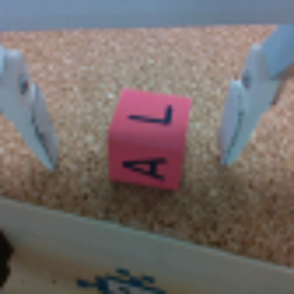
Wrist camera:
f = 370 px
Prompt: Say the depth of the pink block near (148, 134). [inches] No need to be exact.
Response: 6 in

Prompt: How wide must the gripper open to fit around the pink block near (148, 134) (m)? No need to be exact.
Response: 0.03 m

